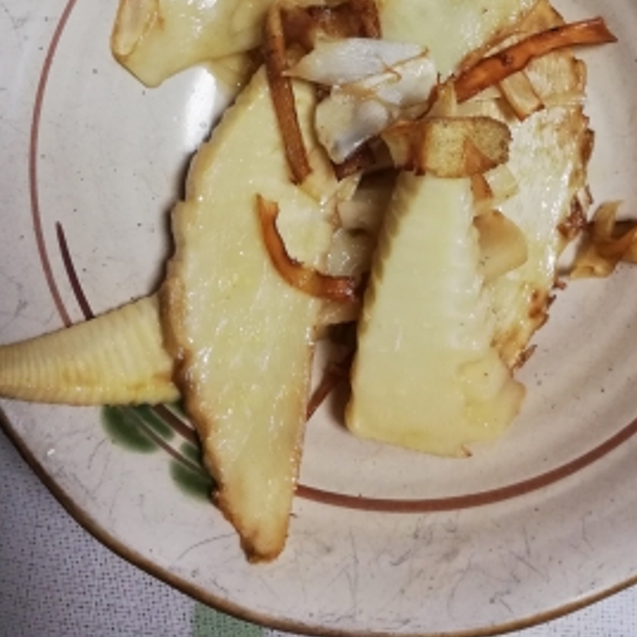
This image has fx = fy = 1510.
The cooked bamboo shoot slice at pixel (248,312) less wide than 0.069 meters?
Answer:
Yes
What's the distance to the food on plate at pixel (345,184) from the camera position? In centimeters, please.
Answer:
34 centimeters
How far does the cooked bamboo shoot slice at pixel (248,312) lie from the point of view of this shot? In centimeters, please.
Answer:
33 centimeters
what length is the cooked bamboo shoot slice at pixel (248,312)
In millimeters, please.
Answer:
104 millimeters
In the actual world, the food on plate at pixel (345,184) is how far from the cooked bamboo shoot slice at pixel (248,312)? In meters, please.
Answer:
0.04 meters
